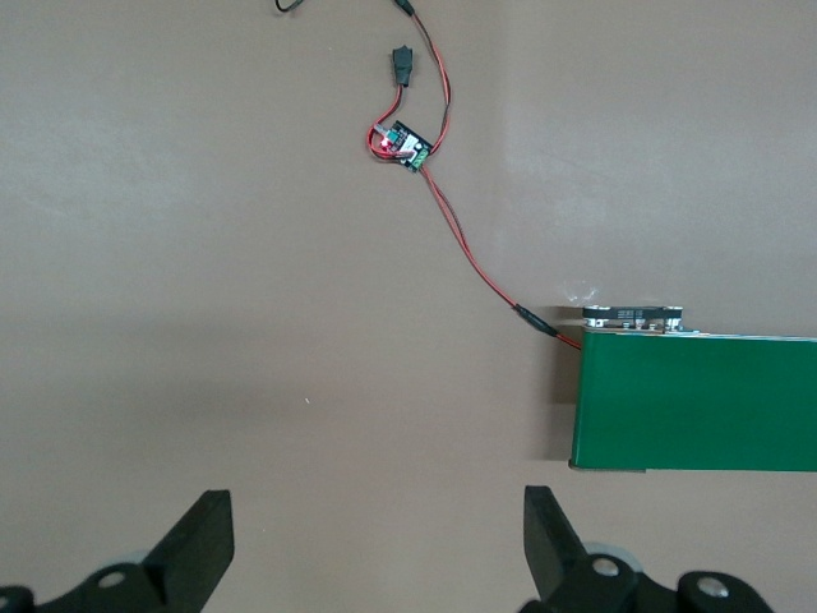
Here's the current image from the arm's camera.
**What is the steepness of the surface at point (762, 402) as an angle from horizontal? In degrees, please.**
2

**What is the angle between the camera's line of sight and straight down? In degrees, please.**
8

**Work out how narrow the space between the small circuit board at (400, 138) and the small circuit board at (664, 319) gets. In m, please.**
0.229

